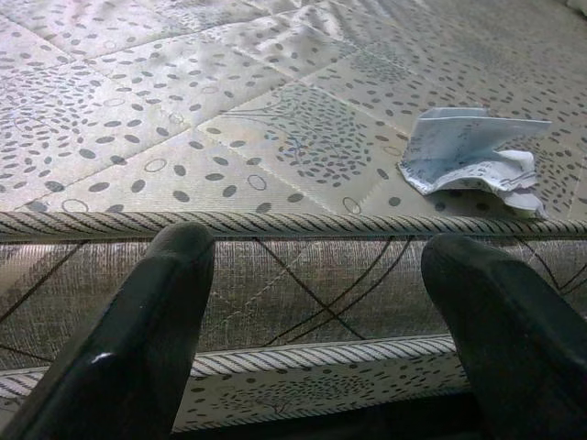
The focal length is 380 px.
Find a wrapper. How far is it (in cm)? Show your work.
Position in the image: (473, 156)
Endpoints: (409, 143), (535, 168)
Span in the image = sqrt((535 - 409)**2 + (168 - 143)**2) = 128 px
True span ~ 7.5 cm
Distance from the camera = focal length * true span / span in the image = 380 * 7.5 / 128 = 22.3 cm
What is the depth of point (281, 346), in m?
0.193
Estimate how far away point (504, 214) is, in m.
0.213
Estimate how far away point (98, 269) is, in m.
0.152
